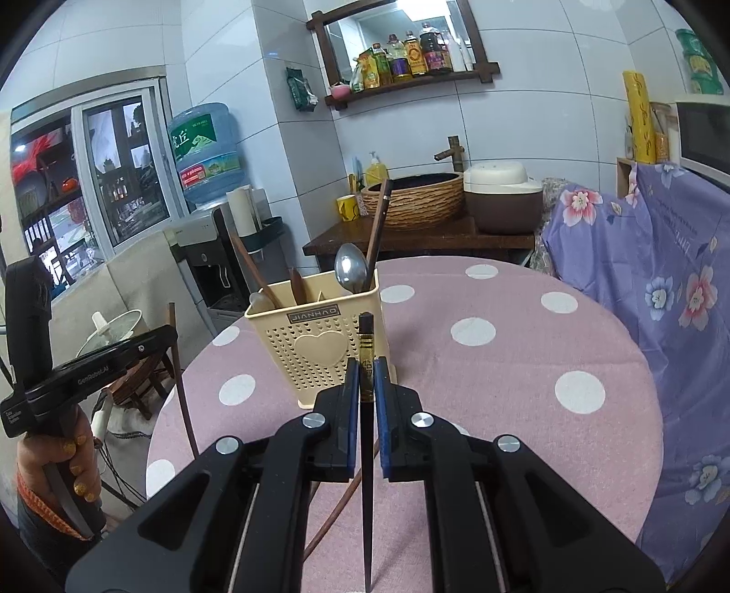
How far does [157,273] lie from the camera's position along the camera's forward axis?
0.913m

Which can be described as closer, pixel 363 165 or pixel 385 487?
pixel 385 487

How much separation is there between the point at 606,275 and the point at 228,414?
2.912 feet

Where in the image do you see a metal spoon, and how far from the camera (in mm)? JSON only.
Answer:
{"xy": [350, 273], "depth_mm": 304}

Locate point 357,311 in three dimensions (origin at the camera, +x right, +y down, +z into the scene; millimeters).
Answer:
(-8, 17, 266)

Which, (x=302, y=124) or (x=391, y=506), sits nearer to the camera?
(x=391, y=506)

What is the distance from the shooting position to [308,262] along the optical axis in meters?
1.132

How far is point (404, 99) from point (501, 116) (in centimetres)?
41.9

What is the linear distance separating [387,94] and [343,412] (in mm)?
1290

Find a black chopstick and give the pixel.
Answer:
[365, 479]

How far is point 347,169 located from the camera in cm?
126.0

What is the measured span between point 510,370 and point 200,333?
1.229 meters

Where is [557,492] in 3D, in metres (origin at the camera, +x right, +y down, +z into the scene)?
(0.046, 0.047, 0.042)

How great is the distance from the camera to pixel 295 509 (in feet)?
0.146

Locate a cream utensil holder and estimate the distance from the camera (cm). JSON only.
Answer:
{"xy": [320, 351], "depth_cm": 29.1}

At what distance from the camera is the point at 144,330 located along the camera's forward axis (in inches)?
24.06

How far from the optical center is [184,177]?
2.692ft

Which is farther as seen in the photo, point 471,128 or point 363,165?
point 363,165

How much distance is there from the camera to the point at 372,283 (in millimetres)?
294

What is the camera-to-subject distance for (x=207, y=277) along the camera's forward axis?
104.2 cm
